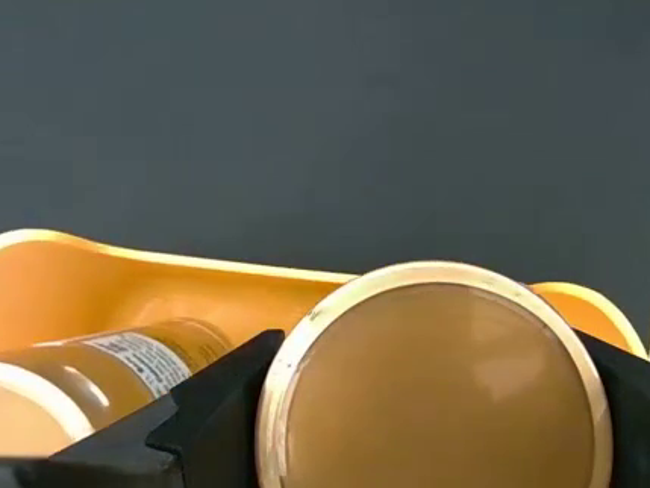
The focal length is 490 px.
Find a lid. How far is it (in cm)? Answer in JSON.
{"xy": [435, 435], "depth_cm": 9.0}
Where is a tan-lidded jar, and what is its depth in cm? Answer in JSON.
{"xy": [15, 402], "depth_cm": 11.5}
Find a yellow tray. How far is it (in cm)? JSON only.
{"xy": [46, 287], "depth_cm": 16.3}
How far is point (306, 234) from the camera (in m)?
0.23
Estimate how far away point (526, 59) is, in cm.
23.1
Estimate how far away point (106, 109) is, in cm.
22.9
